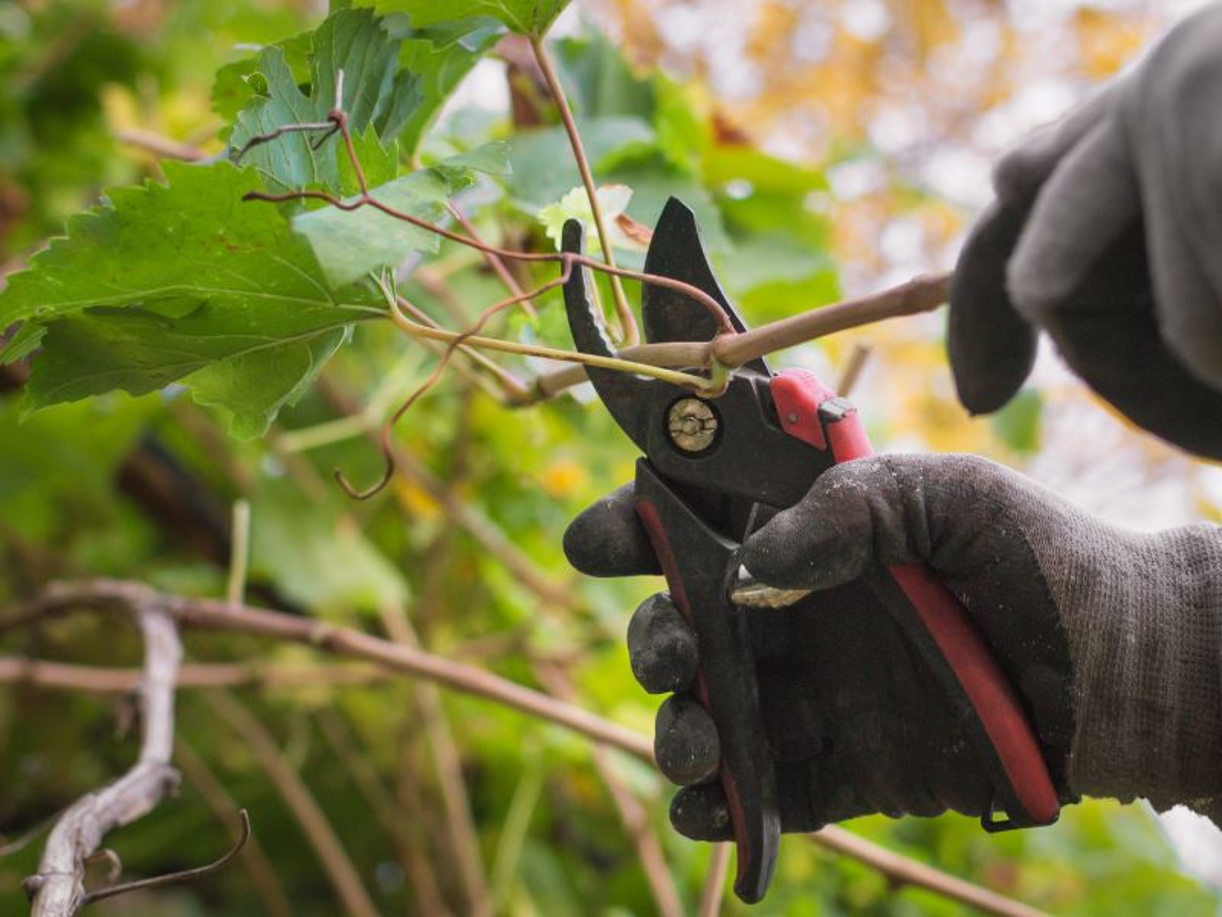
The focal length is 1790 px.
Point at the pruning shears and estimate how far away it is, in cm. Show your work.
Pixel: (729, 503)
Edge pixels: (576, 222), (986, 827)
Apparent size = sqrt((986 - 576)**2 + (827 - 222)**2) = 731 px
True size ~ 20.6 cm
Distance = focal length * true size / apparent size = 1790 * 20.6 / 731 = 50.4 cm
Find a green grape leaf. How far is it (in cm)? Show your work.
Pixel: (368, 101)
Edge pixels: (231, 135), (500, 34)
Apparent size = sqrt((500 - 231)**2 + (135 - 34)**2) = 287 px
True size ~ 8.4 cm
Distance = focal length * true size / apparent size = 1790 * 8.4 / 287 = 52.4 cm
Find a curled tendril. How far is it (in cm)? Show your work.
Pixel: (459, 237)
Edge pixels: (234, 159), (733, 333)
Apparent size = sqrt((733 - 234)**2 + (333 - 159)**2) = 528 px
True size ~ 14.2 cm
Distance = focal length * true size / apparent size = 1790 * 14.2 / 528 = 48.1 cm
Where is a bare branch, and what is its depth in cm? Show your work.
Pixel: (772, 332)
Edge pixels: (533, 390), (949, 286)
Apparent size = sqrt((949 - 533)**2 + (390 - 286)**2) = 429 px
True size ~ 10.8 cm
Distance = focal length * true size / apparent size = 1790 * 10.8 / 429 = 45.1 cm
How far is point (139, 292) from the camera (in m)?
0.474
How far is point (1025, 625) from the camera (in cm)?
49.2
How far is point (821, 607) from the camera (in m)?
0.526
